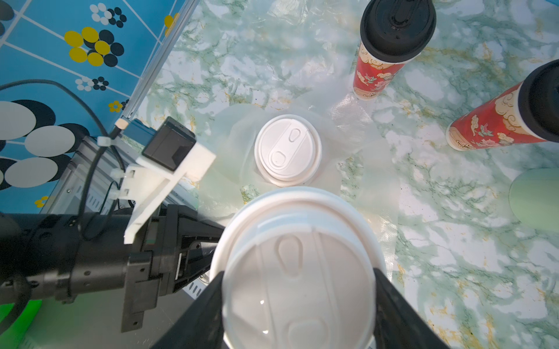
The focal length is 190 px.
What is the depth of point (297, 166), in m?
0.24
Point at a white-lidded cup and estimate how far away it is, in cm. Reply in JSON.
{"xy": [297, 255], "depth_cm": 8.2}
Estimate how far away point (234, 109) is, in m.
0.45
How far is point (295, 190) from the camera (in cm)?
9.6
